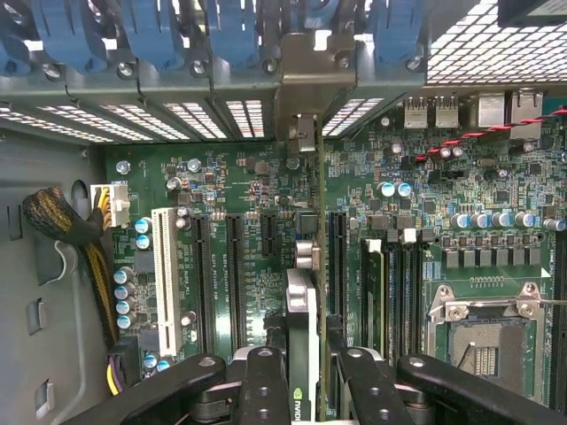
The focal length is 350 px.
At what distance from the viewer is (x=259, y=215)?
210 millimetres

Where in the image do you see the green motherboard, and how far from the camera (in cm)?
[266,194], 20.9 cm

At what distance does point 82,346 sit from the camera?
0.188 metres

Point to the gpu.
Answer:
[302, 305]

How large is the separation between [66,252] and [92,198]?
3.2 cm

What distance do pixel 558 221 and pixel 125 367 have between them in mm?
271

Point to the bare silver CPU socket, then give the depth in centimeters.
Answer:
(479, 341), 21.9 centimeters

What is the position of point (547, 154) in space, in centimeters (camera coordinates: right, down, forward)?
(16.4, -3.9, 21.3)

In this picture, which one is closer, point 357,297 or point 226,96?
point 226,96

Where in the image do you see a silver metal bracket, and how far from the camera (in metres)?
(306, 66), 0.097 metres

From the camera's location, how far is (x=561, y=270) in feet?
0.716

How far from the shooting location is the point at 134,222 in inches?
8.18

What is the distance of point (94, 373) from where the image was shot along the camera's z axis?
7.75 inches

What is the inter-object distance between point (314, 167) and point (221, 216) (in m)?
0.063

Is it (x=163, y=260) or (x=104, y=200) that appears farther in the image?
(x=163, y=260)

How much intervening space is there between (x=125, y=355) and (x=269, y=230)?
10.8 cm

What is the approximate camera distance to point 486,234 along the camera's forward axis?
215 mm

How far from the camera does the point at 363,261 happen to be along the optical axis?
0.210 meters

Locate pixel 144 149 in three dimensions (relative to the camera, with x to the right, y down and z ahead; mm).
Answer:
(-81, -40, 205)

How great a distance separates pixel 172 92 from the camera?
101mm

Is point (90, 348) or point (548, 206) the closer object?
point (90, 348)
